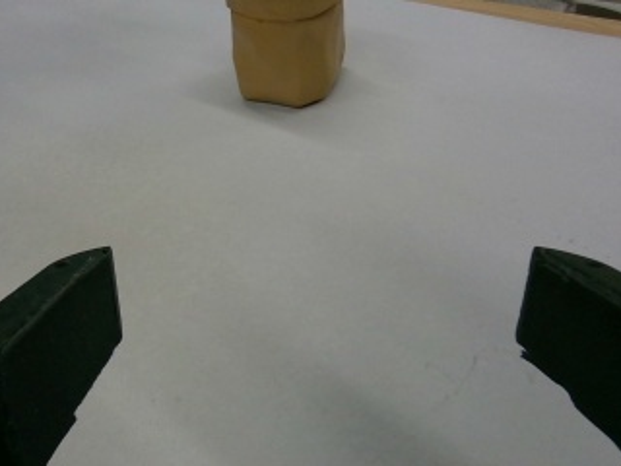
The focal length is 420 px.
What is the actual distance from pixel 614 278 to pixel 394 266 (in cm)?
10.6

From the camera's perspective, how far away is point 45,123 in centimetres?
26.8

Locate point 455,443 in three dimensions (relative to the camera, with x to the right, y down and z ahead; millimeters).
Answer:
(45, 66, 136)

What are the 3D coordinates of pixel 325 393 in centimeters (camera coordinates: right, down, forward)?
(0.5, 5.5, 14.6)

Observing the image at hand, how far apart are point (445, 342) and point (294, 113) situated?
172 mm

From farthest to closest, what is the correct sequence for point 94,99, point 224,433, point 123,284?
point 94,99
point 123,284
point 224,433

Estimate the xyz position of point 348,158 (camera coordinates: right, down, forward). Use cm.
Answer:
(2.1, -4.2, 23.7)

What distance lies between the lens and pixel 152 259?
0.187 m

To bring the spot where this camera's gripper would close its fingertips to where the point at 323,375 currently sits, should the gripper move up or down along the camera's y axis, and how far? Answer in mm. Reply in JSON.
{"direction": "down", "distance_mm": 42}

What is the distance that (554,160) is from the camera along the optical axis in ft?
0.769

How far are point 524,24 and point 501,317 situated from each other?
0.981ft

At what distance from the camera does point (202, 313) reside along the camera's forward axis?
0.550 ft

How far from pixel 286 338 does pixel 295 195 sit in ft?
0.269

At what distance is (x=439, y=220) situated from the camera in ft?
0.669

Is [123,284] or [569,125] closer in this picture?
[123,284]

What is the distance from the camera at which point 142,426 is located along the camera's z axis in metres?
0.137

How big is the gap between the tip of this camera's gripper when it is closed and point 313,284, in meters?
0.067

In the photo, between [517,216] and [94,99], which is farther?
[94,99]

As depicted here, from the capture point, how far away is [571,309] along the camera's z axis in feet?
0.274

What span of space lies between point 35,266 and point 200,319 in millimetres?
86

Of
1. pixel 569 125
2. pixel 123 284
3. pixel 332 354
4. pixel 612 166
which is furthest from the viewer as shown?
pixel 569 125

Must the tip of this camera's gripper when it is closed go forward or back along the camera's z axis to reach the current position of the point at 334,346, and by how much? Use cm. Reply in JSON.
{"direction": "forward", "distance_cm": 4.6}

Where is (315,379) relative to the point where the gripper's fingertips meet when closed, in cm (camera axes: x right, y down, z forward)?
(0.1, 4.3, 3.7)

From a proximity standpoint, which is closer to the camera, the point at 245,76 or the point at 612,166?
the point at 612,166

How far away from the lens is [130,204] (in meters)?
0.212

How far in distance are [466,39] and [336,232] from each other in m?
0.235

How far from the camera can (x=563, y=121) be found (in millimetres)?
259
